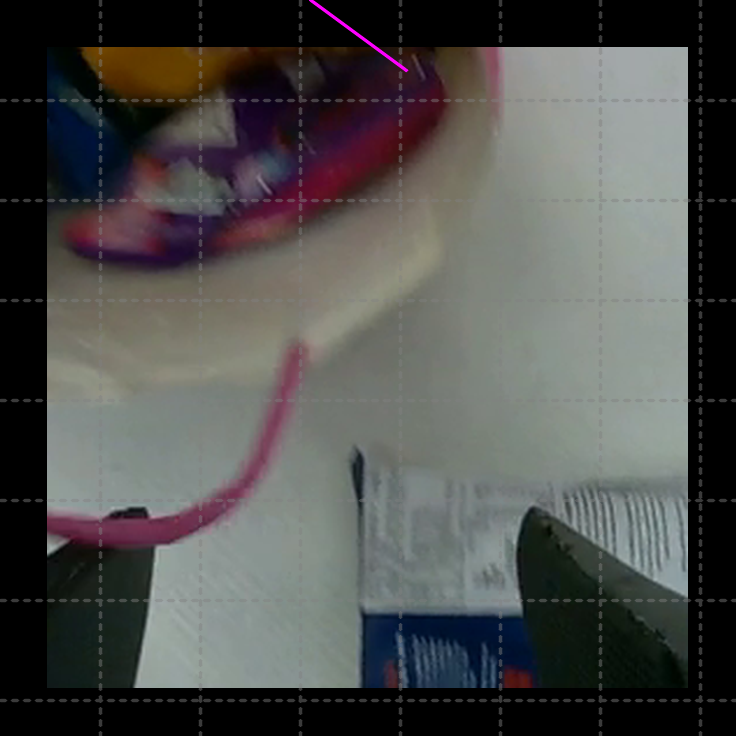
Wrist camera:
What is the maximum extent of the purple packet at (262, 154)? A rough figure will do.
0.12 metres.

